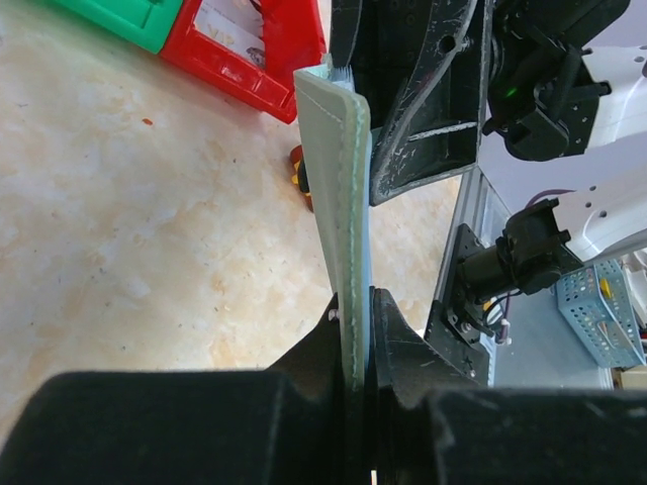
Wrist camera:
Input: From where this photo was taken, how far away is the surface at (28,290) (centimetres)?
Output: 23.1 cm
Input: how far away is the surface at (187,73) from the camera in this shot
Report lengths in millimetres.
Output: 367 mm
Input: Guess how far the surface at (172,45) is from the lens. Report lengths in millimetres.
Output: 315 mm
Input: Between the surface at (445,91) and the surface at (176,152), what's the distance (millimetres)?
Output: 201 mm
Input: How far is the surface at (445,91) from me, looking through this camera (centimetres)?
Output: 22.3 cm
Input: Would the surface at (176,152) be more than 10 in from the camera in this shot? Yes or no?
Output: yes
